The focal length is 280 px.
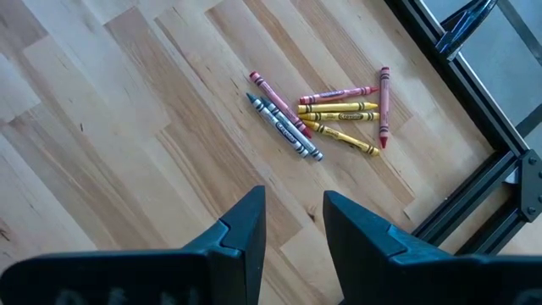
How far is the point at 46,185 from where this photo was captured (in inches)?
9.99

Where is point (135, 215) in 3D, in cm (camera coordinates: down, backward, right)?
(6.1, -26.5, -13.7)

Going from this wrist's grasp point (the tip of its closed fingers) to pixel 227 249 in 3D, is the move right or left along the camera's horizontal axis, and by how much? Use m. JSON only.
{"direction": "left", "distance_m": 0.021}

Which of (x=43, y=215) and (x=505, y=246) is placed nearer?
(x=43, y=215)

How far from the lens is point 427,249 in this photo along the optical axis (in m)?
0.06

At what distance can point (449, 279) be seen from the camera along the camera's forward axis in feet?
0.14

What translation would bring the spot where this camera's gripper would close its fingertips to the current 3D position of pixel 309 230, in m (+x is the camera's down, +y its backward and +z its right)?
(0.063, -0.183, 0.025)

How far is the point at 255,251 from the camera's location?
7.4cm

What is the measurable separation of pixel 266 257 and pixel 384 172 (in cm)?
16.1

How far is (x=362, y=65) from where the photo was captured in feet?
1.03

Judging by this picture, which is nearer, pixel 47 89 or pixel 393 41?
pixel 47 89

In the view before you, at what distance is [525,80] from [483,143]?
5.066 ft

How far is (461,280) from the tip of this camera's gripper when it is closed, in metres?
0.07

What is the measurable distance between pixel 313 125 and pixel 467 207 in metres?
0.20

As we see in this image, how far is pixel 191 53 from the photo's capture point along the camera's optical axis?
0.932 ft

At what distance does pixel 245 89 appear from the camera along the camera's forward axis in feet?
0.95

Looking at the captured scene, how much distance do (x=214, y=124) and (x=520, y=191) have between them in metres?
0.35

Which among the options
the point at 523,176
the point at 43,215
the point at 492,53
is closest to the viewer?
the point at 43,215

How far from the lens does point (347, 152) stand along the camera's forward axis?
0.999 ft

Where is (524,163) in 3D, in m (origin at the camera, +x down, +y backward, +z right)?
(0.012, -0.315, 0.288)

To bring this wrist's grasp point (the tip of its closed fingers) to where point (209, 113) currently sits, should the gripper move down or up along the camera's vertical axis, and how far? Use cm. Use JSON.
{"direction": "up", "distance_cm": 5.9}

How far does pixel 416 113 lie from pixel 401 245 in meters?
0.30

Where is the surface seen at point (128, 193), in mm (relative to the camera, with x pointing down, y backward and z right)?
(39, -265, -143)

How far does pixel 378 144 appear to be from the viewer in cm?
31.0

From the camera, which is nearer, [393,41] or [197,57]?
[197,57]

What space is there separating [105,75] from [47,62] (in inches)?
2.10

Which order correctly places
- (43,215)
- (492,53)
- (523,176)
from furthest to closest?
(492,53) → (523,176) → (43,215)
